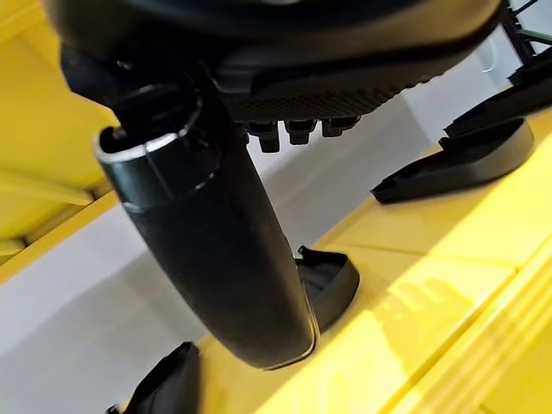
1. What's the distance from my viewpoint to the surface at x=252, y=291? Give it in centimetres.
7.4 centimeters
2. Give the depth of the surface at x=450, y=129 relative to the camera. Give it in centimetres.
49.1 centimeters
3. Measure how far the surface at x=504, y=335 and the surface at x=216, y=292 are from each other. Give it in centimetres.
18.8 centimeters
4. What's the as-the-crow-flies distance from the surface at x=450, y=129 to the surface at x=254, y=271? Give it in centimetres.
56.5 centimeters
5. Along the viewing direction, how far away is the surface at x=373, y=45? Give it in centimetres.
4.9 centimeters
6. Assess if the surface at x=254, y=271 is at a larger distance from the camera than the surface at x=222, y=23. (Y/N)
Y
